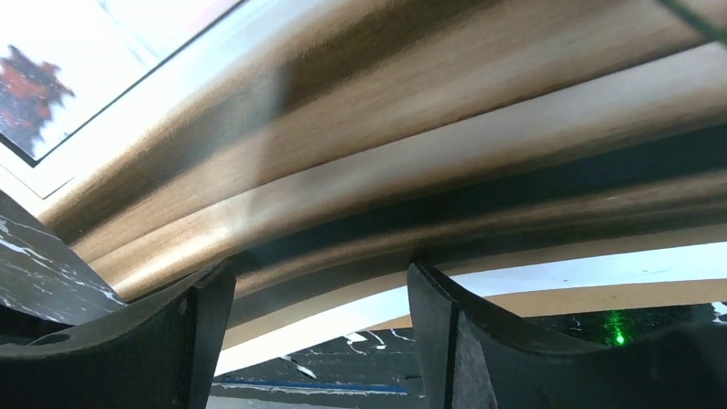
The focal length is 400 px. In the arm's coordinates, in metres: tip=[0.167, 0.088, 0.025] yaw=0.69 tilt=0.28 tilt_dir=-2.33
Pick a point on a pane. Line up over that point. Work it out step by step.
Pane: pixel (48, 53)
Going straight down, the gripper lands at: (324, 250)
Gap right in the image ≈ -0.082 m
Gap up in the image ≈ 0.069 m
Image right, in the arm's axes = (cos(yaw), sin(yaw)) = (cos(0.69), sin(0.69)) = (0.771, 0.637)
Image up, in the arm's axes = (-sin(yaw), cos(yaw)) = (-0.637, 0.771)
Move = gap right · image right + gap up · image up = -0.082 · (0.771, 0.637) + 0.069 · (-0.637, 0.771) = (-0.107, 0.001) m
New position = tip + move = (0.167, 0.088) + (-0.107, 0.001) = (0.060, 0.089) m
Distance to move = √((-0.107)² + 0.001²) = 0.107 m
Already lined up (within 0.02 m)? 0.107 ≥ 0.02, so no
